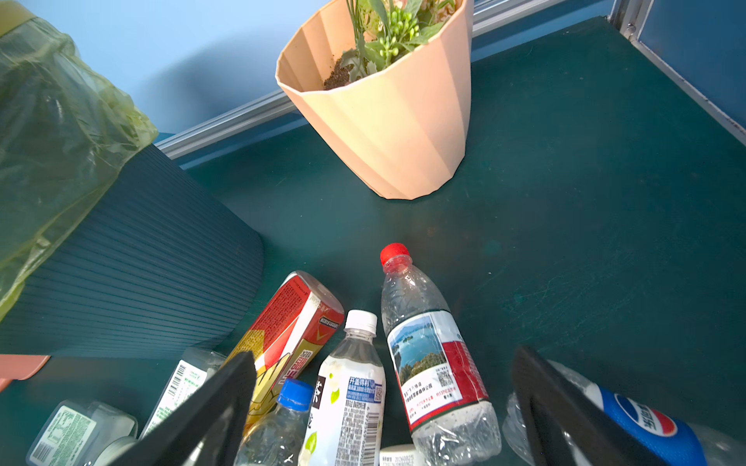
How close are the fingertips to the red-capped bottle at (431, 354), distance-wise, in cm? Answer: 11.6
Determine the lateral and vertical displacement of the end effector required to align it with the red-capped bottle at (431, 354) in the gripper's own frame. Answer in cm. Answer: right 4.4, then down 8.4
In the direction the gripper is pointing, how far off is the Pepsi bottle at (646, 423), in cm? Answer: 1.9
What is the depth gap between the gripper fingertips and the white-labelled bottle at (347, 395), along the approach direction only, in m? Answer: 0.062
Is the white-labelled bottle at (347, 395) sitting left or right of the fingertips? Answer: left
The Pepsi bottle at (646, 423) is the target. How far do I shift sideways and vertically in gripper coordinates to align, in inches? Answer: right 6.0, then down 3.0
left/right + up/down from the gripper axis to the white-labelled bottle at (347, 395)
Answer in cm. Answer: left 2.0, then down 12.1
